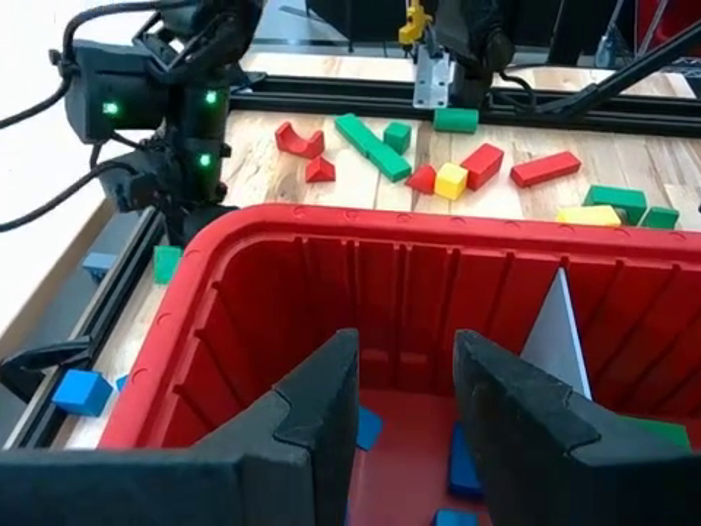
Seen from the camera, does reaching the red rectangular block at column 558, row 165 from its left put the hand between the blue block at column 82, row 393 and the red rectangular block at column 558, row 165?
yes
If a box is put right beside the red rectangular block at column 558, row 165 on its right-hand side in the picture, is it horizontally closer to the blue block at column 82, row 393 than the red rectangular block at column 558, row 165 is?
no
